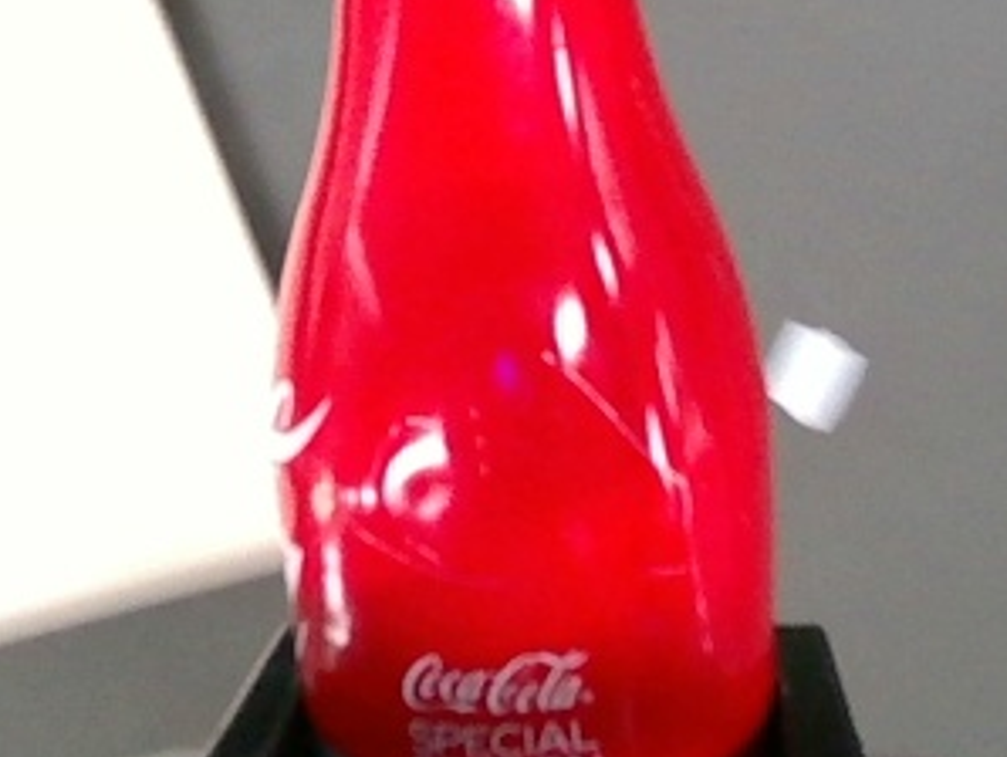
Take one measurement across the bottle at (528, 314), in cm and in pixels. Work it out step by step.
Physical size ≈ 4.5 cm
Edge pixels: (283, 329), (745, 301)
Size in pixels = sqrt((745 - 283)^2 + (329 - 301)^2) = 463 px
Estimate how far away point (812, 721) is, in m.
0.125
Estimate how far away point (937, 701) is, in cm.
47.2
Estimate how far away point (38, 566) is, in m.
0.450
